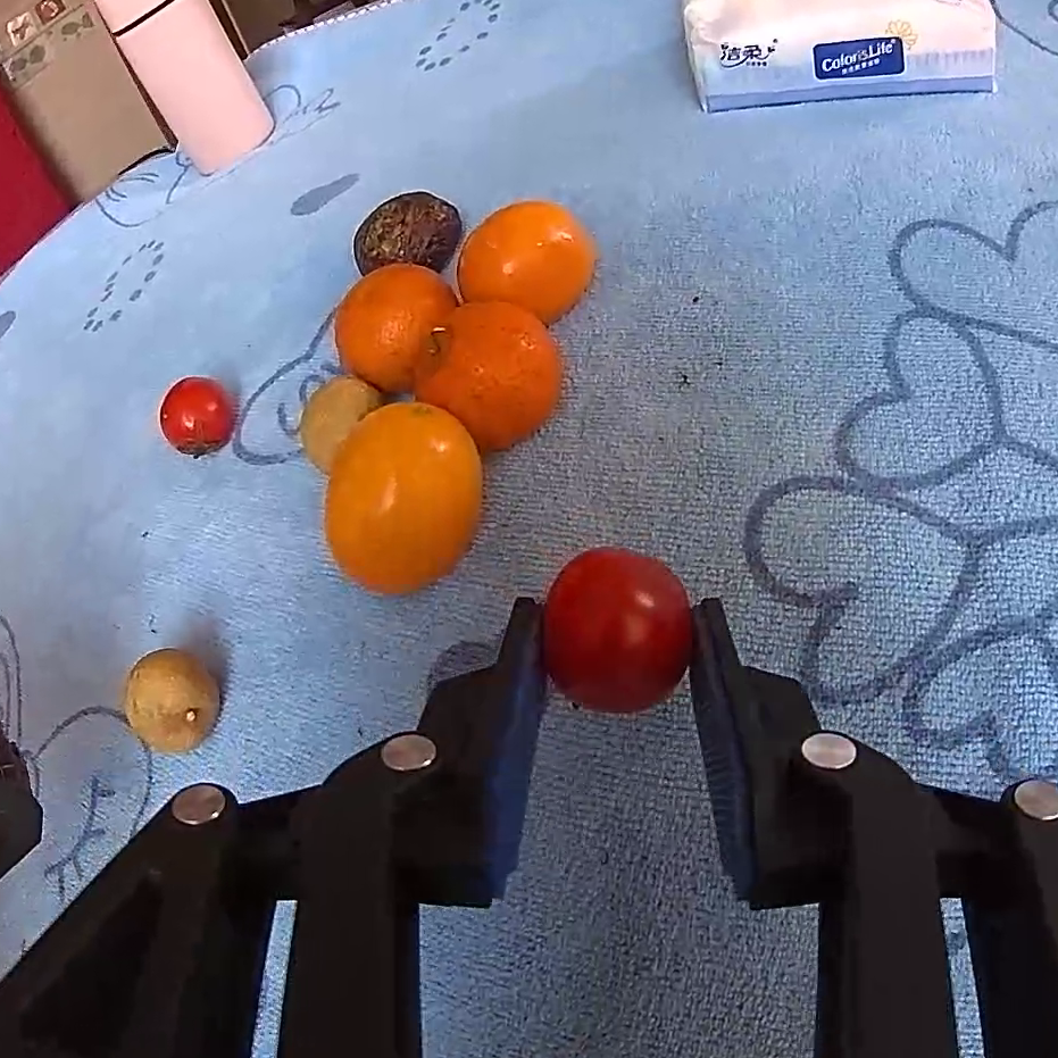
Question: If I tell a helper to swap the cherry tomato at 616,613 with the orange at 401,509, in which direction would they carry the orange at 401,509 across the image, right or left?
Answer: right

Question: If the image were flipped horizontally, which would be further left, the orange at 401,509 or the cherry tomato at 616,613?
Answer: the cherry tomato

